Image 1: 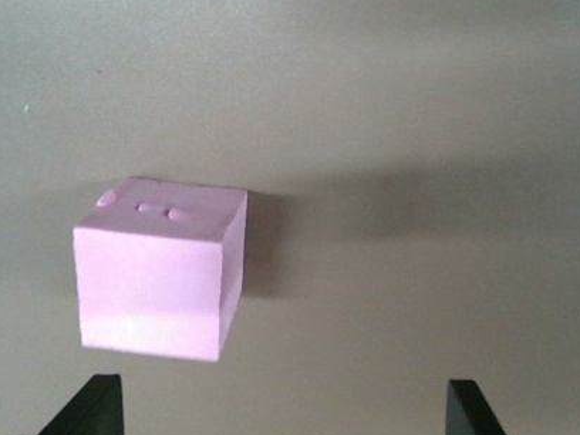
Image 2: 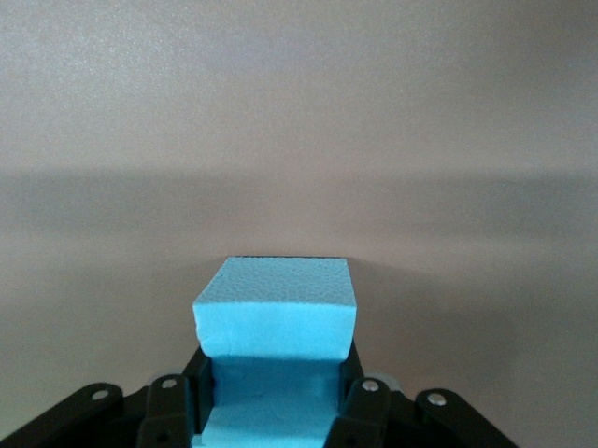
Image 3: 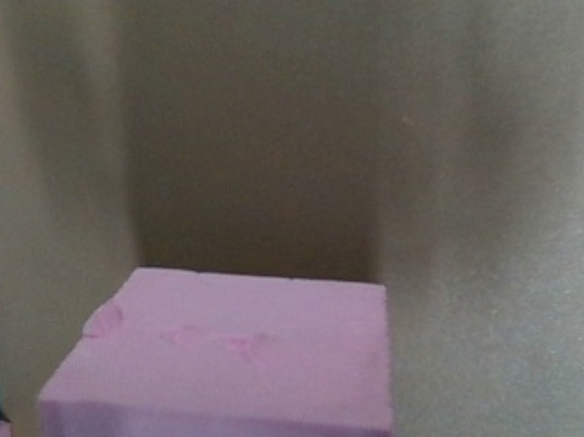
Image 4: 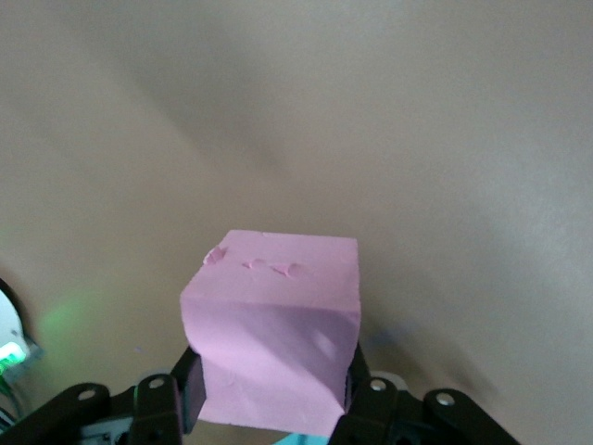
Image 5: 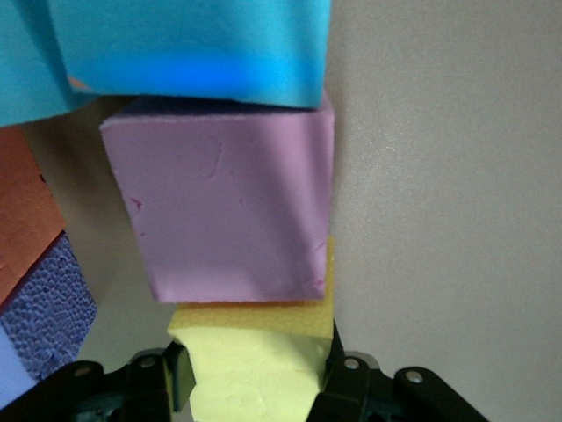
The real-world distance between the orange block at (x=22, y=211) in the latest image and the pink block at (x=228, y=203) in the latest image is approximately 10.3 cm.
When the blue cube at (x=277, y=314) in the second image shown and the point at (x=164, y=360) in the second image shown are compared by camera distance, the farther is the point at (x=164, y=360) in the second image shown.
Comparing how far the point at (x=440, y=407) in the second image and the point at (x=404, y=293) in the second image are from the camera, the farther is the point at (x=404, y=293) in the second image.
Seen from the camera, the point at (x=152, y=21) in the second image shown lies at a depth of 15.4 cm.
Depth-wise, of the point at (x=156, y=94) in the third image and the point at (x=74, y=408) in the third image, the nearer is the point at (x=74, y=408) in the third image.
